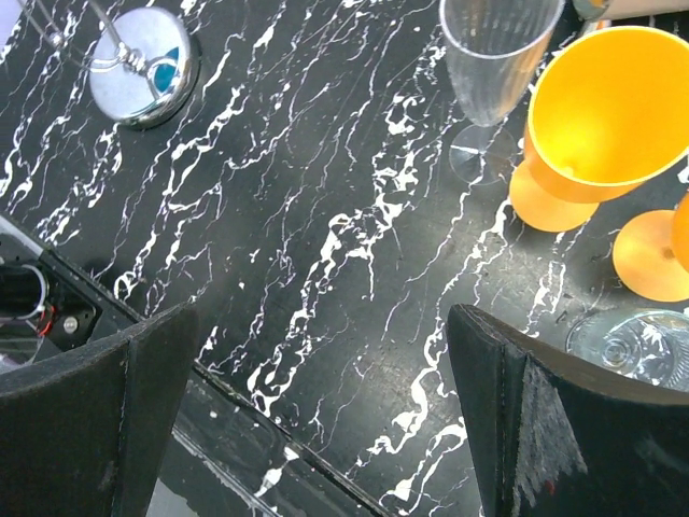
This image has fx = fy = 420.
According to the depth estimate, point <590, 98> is 26.4 centimetres from the camera.
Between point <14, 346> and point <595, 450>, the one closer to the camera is point <595, 450>.
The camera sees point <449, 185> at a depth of 39.5 centimetres.
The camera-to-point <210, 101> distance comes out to 48.0 centimetres.
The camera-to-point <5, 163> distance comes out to 56.6 centimetres.
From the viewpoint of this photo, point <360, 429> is 39.7 centimetres away.
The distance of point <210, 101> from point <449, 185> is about 28.7 centimetres.
